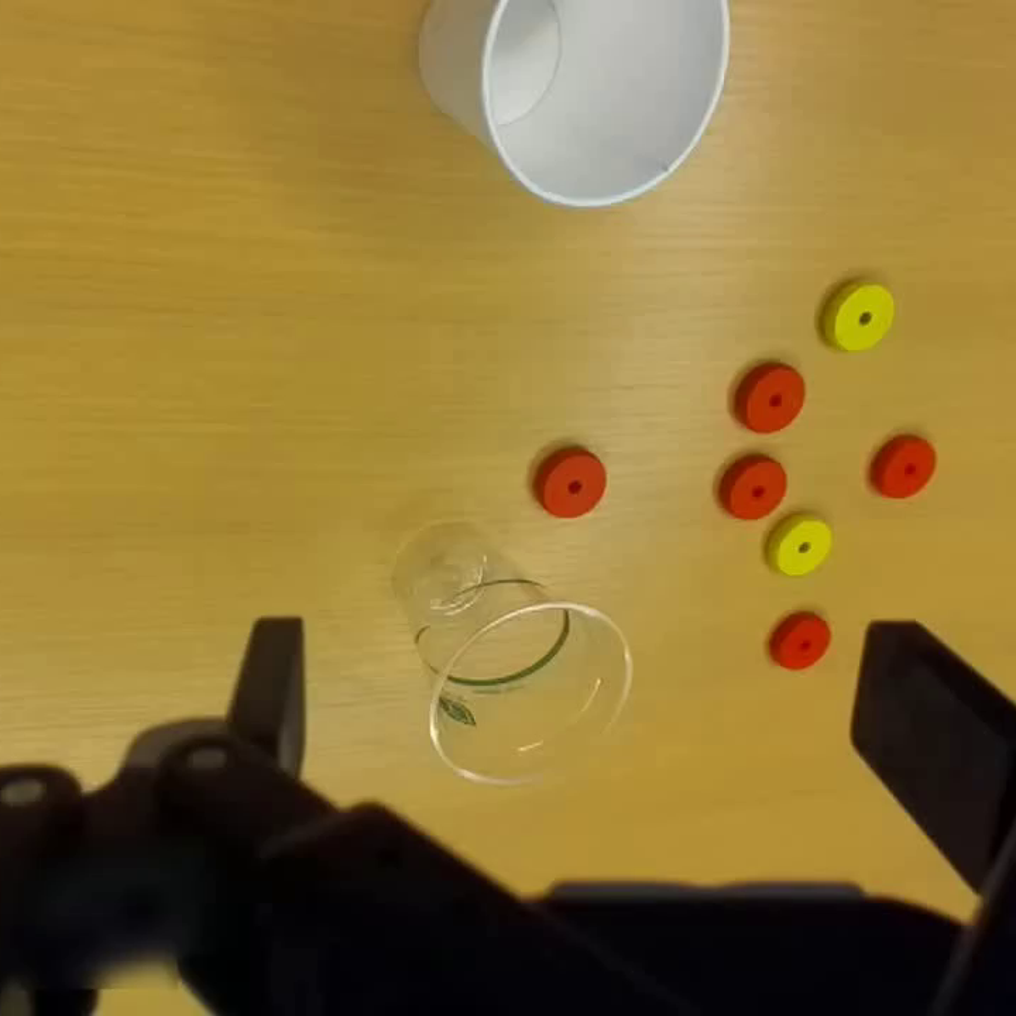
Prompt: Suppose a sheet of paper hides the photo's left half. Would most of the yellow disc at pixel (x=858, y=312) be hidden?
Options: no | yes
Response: no

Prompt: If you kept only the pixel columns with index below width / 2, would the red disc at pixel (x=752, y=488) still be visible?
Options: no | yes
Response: no

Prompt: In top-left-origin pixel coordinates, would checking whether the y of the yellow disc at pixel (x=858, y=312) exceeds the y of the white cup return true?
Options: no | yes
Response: yes

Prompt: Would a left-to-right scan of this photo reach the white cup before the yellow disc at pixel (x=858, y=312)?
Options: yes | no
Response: yes

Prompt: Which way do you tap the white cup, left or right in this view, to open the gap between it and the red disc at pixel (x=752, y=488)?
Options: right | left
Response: left

